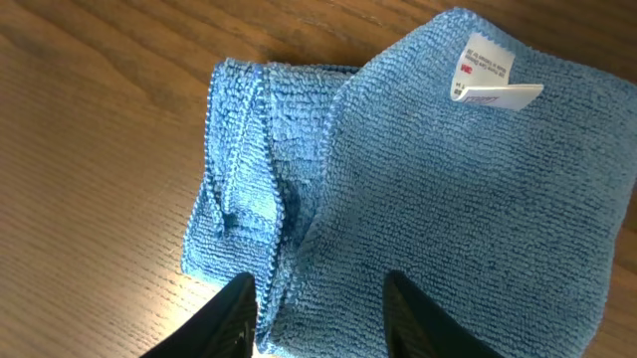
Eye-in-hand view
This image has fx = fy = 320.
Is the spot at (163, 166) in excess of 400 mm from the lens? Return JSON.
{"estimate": false}
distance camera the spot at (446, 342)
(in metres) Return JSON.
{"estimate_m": 0.057}
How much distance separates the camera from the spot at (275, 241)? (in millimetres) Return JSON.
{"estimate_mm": 112}
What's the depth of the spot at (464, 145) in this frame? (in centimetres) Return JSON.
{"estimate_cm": 11.3}
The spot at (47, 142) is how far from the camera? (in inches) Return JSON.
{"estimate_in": 6.8}
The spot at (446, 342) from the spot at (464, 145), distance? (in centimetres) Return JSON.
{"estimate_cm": 7.5}
